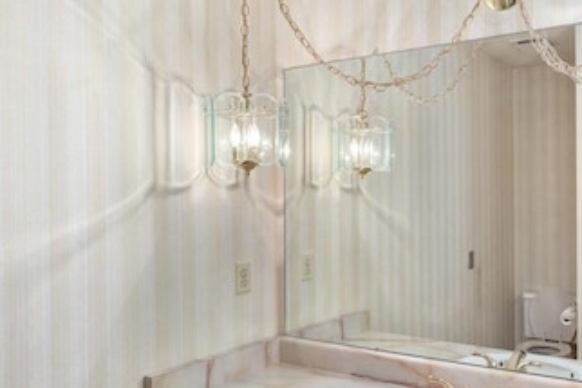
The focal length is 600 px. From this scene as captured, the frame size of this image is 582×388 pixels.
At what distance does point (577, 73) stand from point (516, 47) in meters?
0.21

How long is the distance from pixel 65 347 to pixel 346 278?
918mm

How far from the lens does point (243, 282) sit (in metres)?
2.17

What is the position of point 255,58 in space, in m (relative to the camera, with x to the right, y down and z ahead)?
(-0.11, -0.48, 2.28)

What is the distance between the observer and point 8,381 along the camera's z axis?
5.33 feet

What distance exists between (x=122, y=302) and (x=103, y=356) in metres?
0.16

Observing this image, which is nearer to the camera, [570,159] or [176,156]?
[570,159]

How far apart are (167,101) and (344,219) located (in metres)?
0.71

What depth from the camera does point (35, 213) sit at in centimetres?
170

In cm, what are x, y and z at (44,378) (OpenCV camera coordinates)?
(-63, 48, 169)

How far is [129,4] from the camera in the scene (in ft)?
6.29

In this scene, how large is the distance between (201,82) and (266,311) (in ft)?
2.75

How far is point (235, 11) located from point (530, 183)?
1183 mm

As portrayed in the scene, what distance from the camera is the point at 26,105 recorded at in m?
1.69

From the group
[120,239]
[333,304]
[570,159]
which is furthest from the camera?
[333,304]

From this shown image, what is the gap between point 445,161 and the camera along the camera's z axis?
1.91m

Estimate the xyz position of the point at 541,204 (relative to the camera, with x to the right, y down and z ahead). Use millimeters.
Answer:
(717, 29, 1641)

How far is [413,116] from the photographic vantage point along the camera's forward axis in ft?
6.58

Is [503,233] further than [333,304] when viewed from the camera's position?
No

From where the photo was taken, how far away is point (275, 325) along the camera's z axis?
2291 millimetres

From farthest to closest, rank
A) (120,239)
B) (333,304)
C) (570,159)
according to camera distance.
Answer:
(333,304), (120,239), (570,159)

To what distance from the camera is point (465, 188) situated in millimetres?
1849
